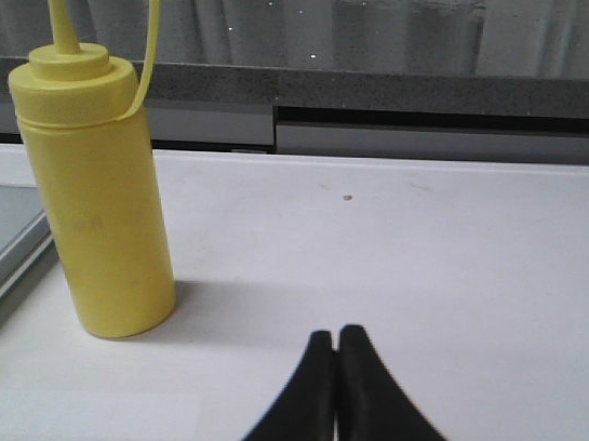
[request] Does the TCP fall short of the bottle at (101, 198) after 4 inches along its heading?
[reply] Yes
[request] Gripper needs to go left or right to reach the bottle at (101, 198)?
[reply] Left
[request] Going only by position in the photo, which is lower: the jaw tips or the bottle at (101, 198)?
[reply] The jaw tips
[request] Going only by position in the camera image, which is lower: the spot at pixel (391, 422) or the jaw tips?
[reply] The spot at pixel (391, 422)
